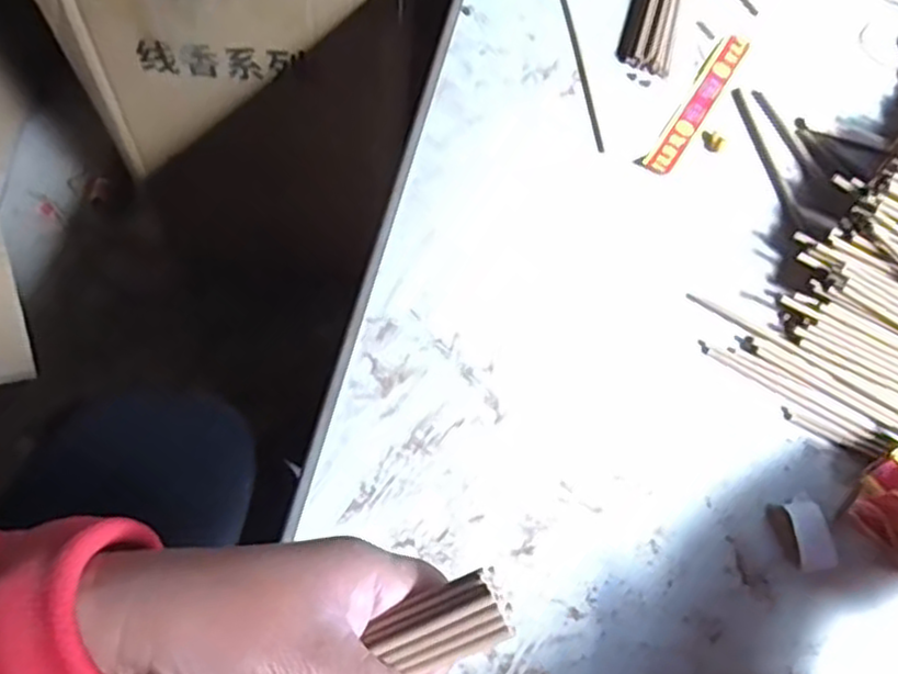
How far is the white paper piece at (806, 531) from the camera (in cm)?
40.2
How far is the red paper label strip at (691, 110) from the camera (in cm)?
47.9
